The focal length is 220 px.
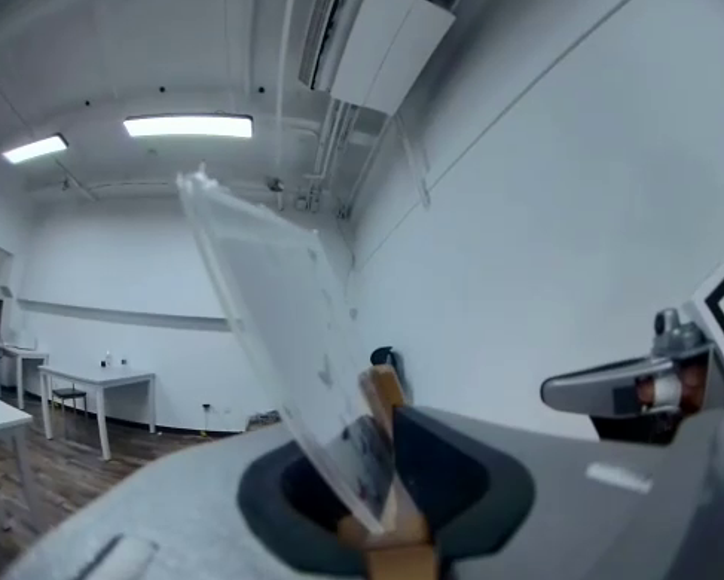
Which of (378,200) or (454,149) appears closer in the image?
(454,149)

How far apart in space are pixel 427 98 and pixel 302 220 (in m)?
1.94

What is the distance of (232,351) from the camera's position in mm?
2229

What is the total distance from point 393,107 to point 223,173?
6.496 ft

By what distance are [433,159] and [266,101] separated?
5.104ft

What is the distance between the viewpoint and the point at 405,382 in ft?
4.73

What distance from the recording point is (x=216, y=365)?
7.015ft

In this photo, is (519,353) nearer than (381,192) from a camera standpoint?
Yes

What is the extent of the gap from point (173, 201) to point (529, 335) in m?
3.54

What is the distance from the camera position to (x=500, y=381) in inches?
29.70

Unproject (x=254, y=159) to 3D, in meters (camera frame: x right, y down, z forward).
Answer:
(-1.148, -1.399, 2.096)

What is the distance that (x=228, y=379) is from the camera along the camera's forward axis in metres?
2.14

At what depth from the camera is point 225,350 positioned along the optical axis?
86.92 inches

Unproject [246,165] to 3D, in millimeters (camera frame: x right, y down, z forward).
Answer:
(-1278, -1373, 2149)

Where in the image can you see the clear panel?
(275, 310)

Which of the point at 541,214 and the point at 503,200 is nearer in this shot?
the point at 541,214

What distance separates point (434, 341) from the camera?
3.896 feet

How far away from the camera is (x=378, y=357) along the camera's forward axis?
62.57 inches
